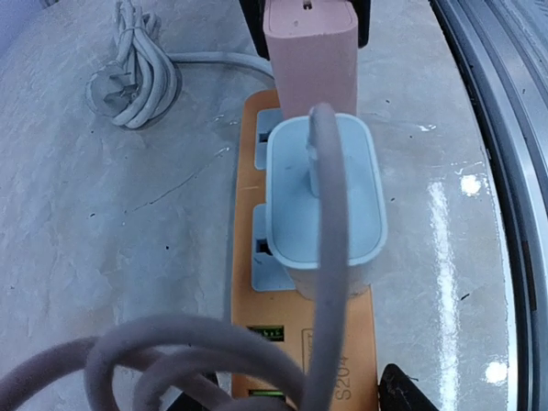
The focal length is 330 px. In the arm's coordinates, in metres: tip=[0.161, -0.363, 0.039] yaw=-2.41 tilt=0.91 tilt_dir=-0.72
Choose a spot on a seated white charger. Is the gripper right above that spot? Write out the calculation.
Seated white charger: pixel (286, 203)
Going straight down, the gripper lands at: (311, 376)
Error right in the picture ~ 0.005 m (measured parallel to the ground, though from here the point appears left of the landing spot)
Error up in the picture ~ 0.040 m
Picture right, in the arm's axes = (cos(yaw), sin(yaw)) = (cos(-2.41), sin(-2.41)) = (-0.744, -0.668)
Picture up, in the arm's axes = (-sin(yaw), cos(yaw)) = (0.668, -0.744)
Move = error right * picture right + error up * picture up = 0.005 * (-0.744, -0.668) + 0.040 * (0.668, -0.744) = (0.023, -0.033) m
New position = tip + move = (0.161, -0.363) + (0.023, -0.033) = (0.184, -0.396) m
Length of the move = sqrt(0.023**2 + (-0.033)**2) = 0.040 m
Lined up (within 0.02 m)? 0.040 >= 0.02, so no
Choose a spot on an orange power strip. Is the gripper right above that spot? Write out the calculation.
Orange power strip: pixel (358, 368)
Going straight down, the gripper lands at: (311, 376)
Error right in the picture ~ 0.019 m
Error up in the picture ~ 0.003 m
Picture right, in the arm's axes = (cos(yaw), sin(yaw)) = (cos(-2.41), sin(-2.41)) = (-0.744, -0.668)
Picture up, in the arm's axes = (-sin(yaw), cos(yaw)) = (0.668, -0.744)
Move = error right * picture right + error up * picture up = 0.019 * (-0.744, -0.668) + 0.003 * (0.668, -0.744) = (-0.012, -0.015) m
New position = tip + move = (0.161, -0.363) + (-0.012, -0.015) = (0.149, -0.378) m
Length of the move = sqrt((-0.012)**2 + (-0.015)**2) = 0.019 m
Lined up (within 0.02 m)? 0.019 < 0.02, so yes
